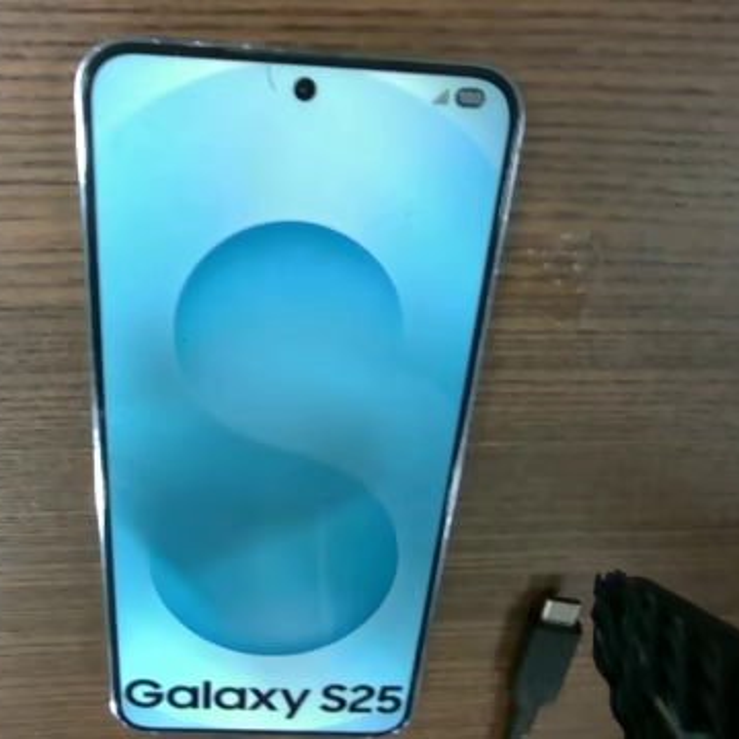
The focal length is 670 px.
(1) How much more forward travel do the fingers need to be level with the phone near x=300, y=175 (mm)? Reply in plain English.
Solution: Ignoring sideways offset, the phone is ahead of the fingertips along the gripper's axis by 41 millimeters.
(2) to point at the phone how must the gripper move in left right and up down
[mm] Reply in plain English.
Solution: Lining the jaws up with the phone requires a translation of 1 millimeter to the right and 53 millimeters up.
